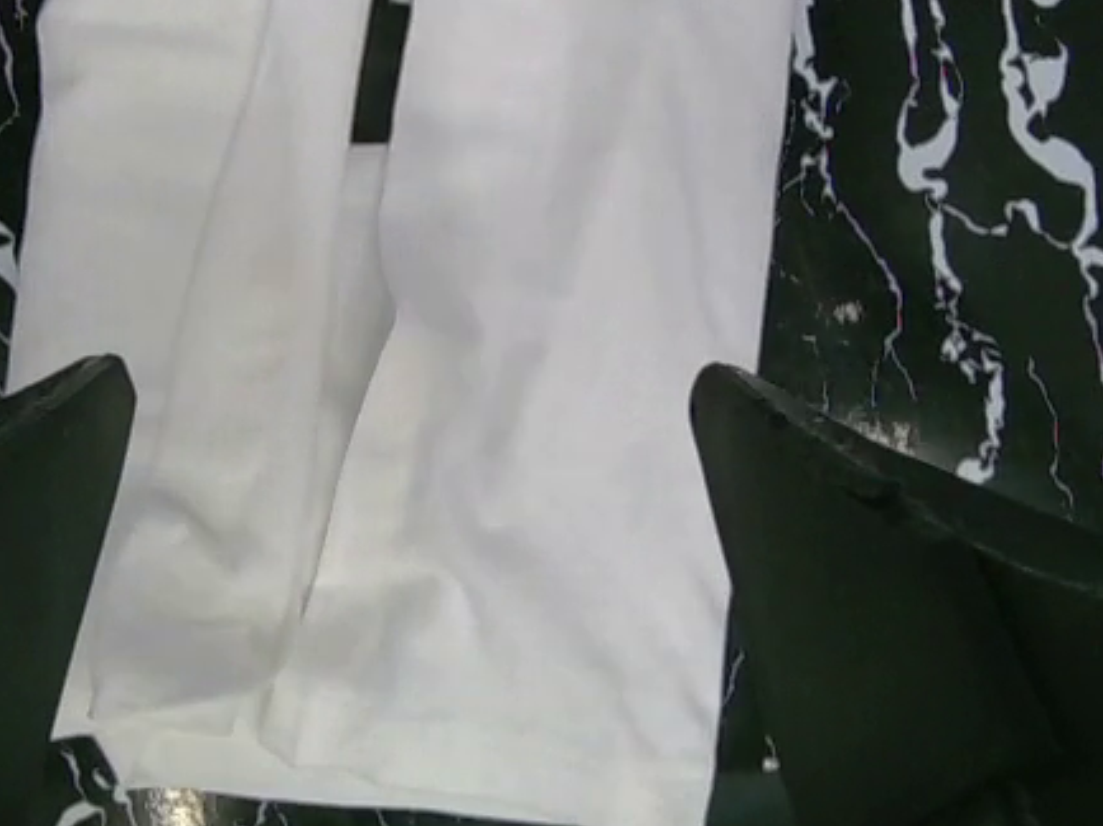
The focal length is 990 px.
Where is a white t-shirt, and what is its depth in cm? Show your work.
Location: (410, 570)
Edge pixels: (32, 187), (766, 252)
Size in pixels = √((766 - 32)² + (252 - 187)²) = 737 px
True size ≈ 21.9 cm
Depth = focal length · true size / size in pixels = 990 · 21.9 / 737 = 29.4 cm
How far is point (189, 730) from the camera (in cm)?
27.5
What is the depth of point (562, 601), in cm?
30.1
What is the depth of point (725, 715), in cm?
30.7
